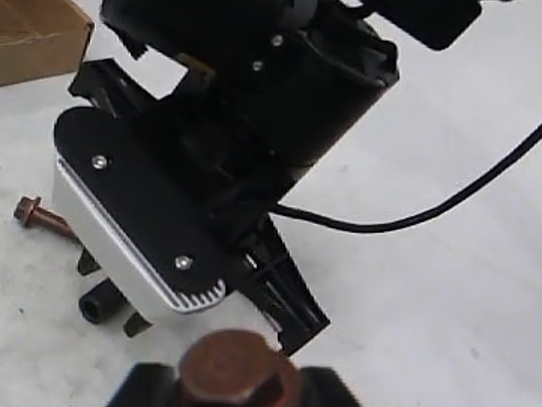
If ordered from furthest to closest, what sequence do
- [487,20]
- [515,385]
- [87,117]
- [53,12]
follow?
[487,20] → [53,12] → [515,385] → [87,117]

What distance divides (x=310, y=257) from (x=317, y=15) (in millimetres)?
252

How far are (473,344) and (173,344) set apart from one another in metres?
0.208

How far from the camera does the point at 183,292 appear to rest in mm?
241

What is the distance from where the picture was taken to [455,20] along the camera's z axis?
0.256 m

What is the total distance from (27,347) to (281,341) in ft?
0.446

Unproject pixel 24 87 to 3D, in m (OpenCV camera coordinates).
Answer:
(-0.173, -0.081, 0.514)

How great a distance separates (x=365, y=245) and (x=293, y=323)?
0.742 ft

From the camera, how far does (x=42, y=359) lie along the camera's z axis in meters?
0.362

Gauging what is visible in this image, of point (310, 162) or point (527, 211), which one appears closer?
point (310, 162)

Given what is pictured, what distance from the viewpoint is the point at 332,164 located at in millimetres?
589

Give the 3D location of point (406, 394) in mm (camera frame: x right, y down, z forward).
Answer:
(79, 112, 438)

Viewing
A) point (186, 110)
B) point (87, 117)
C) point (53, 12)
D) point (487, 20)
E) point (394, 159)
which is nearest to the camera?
point (87, 117)

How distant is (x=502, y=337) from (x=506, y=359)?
0.064 ft

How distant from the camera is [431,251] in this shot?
21.73 inches

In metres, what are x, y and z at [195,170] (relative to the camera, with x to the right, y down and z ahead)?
(-0.028, -0.012, 0.272)

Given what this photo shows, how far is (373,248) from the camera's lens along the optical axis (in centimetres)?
52.9

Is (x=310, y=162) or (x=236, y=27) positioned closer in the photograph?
(x=236, y=27)

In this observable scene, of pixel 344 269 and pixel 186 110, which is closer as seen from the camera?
pixel 186 110

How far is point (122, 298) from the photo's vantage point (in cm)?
39.1

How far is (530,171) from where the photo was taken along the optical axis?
0.701m

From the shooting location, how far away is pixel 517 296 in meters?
0.550

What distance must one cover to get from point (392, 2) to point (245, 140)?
70 millimetres
